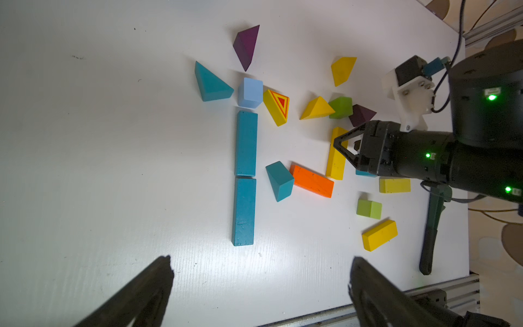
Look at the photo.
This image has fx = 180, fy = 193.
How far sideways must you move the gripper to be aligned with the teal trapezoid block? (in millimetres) 28 to the right
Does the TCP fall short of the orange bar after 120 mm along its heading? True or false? True
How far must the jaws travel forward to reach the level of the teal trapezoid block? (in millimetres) 176
